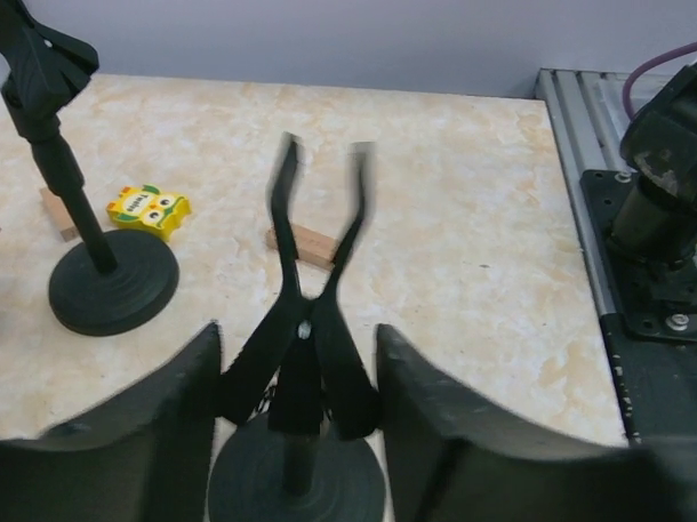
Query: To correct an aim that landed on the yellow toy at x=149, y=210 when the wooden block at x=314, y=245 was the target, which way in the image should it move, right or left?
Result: right
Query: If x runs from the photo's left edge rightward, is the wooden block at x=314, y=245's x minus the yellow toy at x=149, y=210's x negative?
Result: no
